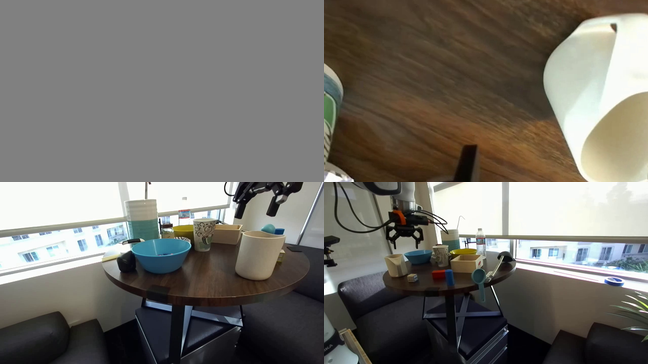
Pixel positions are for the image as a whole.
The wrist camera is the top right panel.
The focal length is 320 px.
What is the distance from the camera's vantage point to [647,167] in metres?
0.211

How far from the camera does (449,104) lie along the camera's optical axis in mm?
287

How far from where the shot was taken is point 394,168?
1.056ft

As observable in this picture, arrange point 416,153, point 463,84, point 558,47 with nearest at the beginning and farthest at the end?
point 558,47 → point 463,84 → point 416,153

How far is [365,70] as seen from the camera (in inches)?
10.31

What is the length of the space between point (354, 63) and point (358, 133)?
7.1 centimetres

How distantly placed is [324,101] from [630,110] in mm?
219

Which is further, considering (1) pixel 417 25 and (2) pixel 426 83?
(2) pixel 426 83

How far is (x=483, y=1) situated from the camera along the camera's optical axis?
0.791ft

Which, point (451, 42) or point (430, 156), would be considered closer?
point (451, 42)

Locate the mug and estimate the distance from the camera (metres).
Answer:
(586,72), 0.203 metres

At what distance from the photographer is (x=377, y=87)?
0.271 m

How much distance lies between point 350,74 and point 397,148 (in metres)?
0.084

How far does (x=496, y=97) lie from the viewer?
0.287 meters

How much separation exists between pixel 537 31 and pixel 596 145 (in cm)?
10.0

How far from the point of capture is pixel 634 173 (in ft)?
0.703

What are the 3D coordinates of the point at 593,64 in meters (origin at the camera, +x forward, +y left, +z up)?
(0.205, -0.070, 0.017)

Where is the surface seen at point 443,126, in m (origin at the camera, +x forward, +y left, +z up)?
(0.298, 0.039, -0.033)
